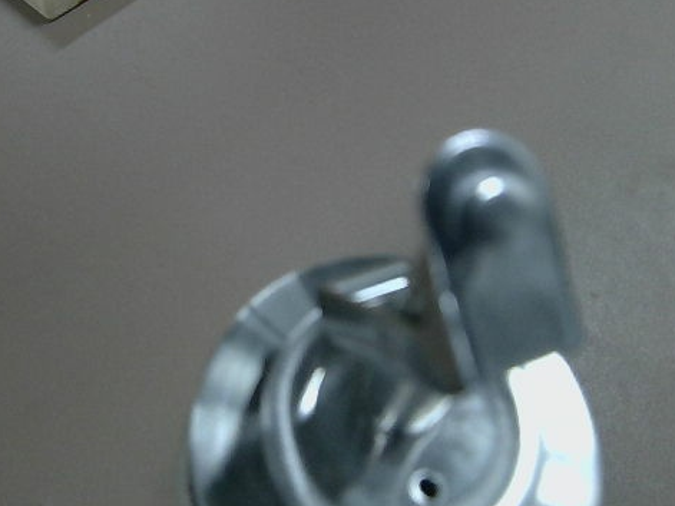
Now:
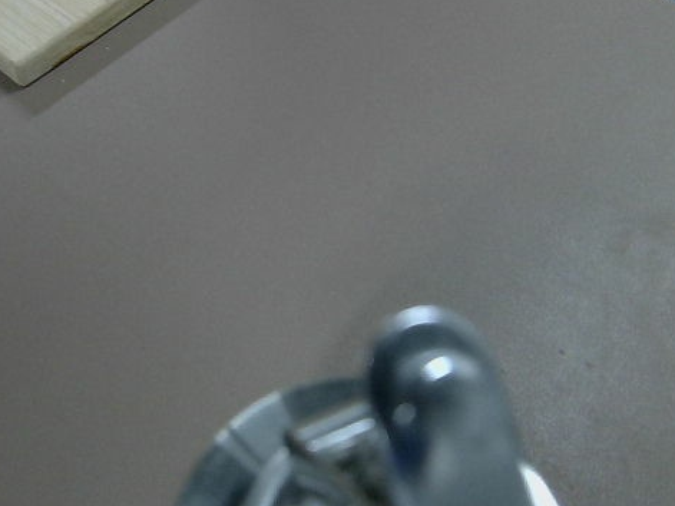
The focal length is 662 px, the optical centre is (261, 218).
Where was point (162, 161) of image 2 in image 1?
[184, 93]
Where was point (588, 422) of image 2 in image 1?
[590, 348]
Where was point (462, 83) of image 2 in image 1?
[481, 29]
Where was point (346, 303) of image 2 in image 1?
[358, 230]
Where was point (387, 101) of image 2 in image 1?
[406, 43]
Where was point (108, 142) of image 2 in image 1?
[131, 74]
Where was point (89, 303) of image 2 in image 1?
[110, 222]
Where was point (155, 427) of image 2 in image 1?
[171, 337]
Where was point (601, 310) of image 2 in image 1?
[608, 245]
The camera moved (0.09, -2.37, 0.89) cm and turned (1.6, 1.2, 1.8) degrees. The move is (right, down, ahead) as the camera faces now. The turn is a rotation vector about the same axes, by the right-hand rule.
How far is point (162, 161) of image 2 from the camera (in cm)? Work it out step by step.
In image 1: (184, 93)
Lens distortion: small
Without the rotation = (184, 93) rotated by (-1.6, -1.2, -1.8) degrees = (167, 114)
Shift in y = 114 - 161 = -47 px
Pixels from centre = 114 - 218 = -104 px
Depth = (focal length * move down - pixels from centre * move ahead) / shift = (662 * (-2.37) - (-104) * 0.89) / (-47) = (-1568.94 - (-92.56)) / (-47) = -1476.38 / (-47) = 31.4 cm
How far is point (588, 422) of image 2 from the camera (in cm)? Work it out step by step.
In image 1: (590, 348)
Lens distortion: small
Without the rotation = (590, 348) rotated by (-1.6, -1.2, -1.8) degrees = (579, 356)
Shift in y = 356 - 422 = -66 px
Pixels from centre = 356 - 218 = 138 px
Depth = (focal length * move down - pixels from centre * move ahead) / shift = (662 * (-2.37) - 138 * 0.89) / (-66) = (-1568.94 - 122.82) / (-66) = -1691.76 / (-66) = 25.6 cm
